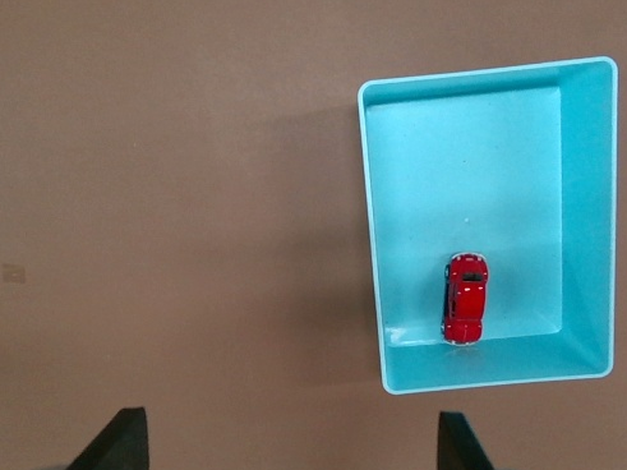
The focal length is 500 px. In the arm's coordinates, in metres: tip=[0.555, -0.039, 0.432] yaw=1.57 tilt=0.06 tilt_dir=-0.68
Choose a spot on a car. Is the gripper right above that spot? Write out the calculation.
Car: pixel (468, 268)
Spot straight below the gripper: (332, 233)
Gap right in the image ≈ 0.157 m
Gap up in the image ≈ -0.038 m
Image right, in the arm's axes = (cos(yaw), sin(yaw)) = (cos(1.57), sin(1.57)) = (0.001, 1.000)
Image up, in the arm's axes = (-sin(yaw), cos(yaw)) = (-1.000, 0.001)
Move = gap right × image right + gap up × image up = 0.157 × (0.001, 1.000) + (-0.038) × (-1.000, 0.001) = (0.038, 0.157) m
Goal = tip + move = (0.555, -0.039) + (0.038, 0.157) = (0.593, 0.118) m
Length of the move = √(0.038² + 0.157²) = 0.162 m
Lined up (within 0.02 m)? 0.162 ≥ 0.02, so no
